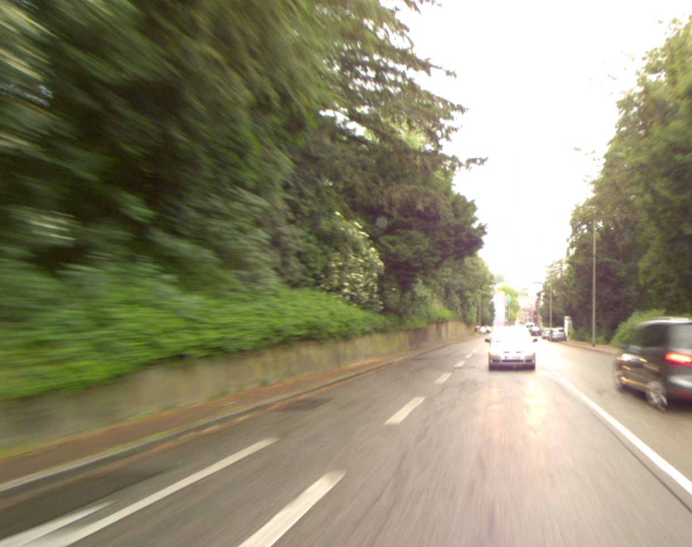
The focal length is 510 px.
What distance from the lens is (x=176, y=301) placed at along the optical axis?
1074cm

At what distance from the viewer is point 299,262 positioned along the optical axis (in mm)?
20655

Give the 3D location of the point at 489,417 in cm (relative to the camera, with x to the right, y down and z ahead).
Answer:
(249, 249, 850)

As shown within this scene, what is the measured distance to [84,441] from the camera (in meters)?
8.73

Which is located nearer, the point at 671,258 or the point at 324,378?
the point at 324,378

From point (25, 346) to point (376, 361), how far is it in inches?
659

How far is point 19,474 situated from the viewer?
720cm

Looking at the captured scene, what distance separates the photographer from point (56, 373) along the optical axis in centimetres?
847

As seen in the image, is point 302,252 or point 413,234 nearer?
point 302,252

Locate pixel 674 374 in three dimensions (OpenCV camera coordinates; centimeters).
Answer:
(498, 148, 673)

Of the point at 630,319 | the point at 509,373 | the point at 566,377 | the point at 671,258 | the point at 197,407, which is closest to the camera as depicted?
the point at 197,407

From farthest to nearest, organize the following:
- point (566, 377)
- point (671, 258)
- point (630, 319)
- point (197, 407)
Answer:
point (630, 319) → point (671, 258) → point (566, 377) → point (197, 407)

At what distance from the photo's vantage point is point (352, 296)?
23.3m

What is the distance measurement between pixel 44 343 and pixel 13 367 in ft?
1.56

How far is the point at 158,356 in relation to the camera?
405 inches

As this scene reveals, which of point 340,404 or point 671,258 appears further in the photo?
point 671,258

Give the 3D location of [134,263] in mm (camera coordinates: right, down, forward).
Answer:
(-4310, -123, 13261)

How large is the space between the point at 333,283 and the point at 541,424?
50.6 ft

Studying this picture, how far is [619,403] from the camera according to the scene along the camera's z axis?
29.8 ft

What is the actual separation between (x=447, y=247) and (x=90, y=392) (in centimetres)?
1994

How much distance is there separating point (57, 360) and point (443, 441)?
218 inches

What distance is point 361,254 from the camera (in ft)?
77.2

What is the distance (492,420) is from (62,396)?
621 centimetres
